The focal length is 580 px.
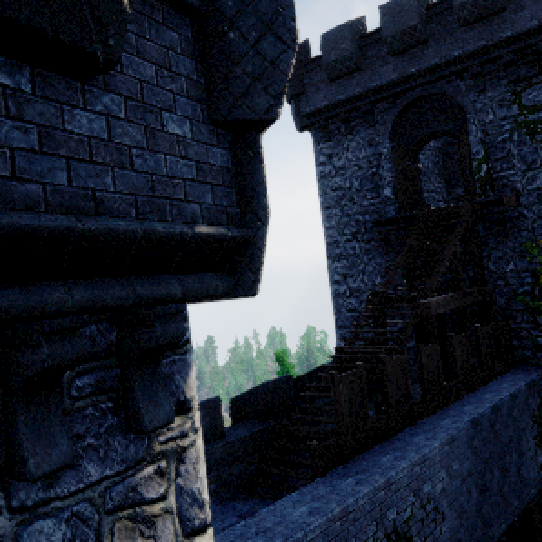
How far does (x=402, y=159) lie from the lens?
22946 millimetres

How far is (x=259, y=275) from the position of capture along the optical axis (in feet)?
15.3

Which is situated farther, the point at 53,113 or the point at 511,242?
the point at 511,242

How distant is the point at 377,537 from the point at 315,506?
151 cm

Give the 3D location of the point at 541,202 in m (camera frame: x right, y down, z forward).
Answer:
(8.10, -2.15, 20.12)

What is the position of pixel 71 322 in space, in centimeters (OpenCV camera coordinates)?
(-108, 28, 297)

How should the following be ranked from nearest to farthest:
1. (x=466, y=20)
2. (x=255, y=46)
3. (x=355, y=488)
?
1. (x=255, y=46)
2. (x=355, y=488)
3. (x=466, y=20)

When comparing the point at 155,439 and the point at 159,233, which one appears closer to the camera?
the point at 159,233

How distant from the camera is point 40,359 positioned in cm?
280

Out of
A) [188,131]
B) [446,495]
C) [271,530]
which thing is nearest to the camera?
[188,131]

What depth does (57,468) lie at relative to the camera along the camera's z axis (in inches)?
118

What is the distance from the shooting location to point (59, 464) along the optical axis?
3019mm

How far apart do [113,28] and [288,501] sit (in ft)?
27.6

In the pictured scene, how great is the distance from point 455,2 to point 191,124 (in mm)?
19015

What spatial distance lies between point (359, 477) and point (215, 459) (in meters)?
3.66

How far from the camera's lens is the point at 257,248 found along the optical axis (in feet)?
15.3

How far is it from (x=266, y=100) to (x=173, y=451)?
9.02 ft

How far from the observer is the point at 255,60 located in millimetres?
4503

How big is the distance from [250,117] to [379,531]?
8.15m

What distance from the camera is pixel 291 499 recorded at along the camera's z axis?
967cm

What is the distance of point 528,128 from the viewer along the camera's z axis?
66.3ft

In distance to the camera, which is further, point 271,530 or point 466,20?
point 466,20

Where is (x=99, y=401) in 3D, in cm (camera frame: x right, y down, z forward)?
(-113, 84, 363)
